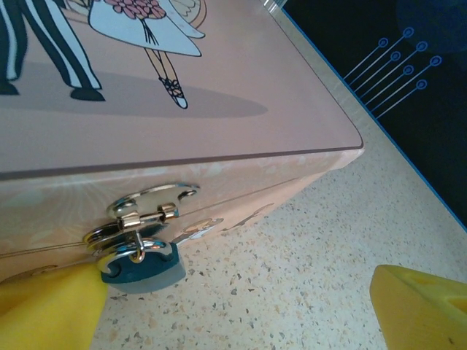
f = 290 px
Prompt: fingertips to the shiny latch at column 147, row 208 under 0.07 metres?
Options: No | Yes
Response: Yes

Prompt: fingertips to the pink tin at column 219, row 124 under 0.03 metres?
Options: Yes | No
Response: No

